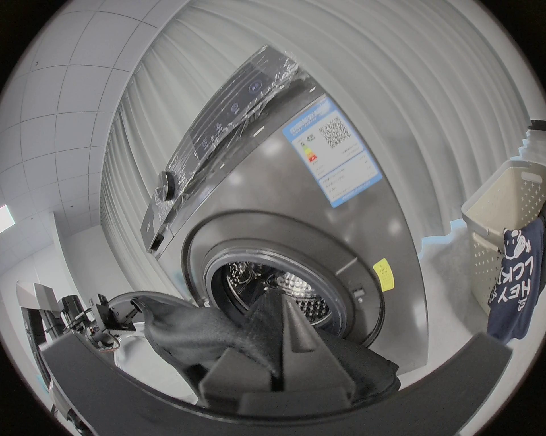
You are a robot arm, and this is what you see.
closer one? the spot at pixel (x=188, y=299) / the spot at pixel (x=231, y=101)
Reply in plain English. The spot at pixel (x=231, y=101), I think.
Does the spot at pixel (x=235, y=207) fall at a range of less than 8.7 cm from the camera? No.
Which is nearest the camera out of the spot at pixel (x=252, y=204) and the spot at pixel (x=151, y=211)? Reply in plain English. It's the spot at pixel (x=252, y=204).
Let me know the depth of the spot at pixel (x=231, y=125). Report lengths in cm. Reply in plain English. The depth is 16.7 cm.
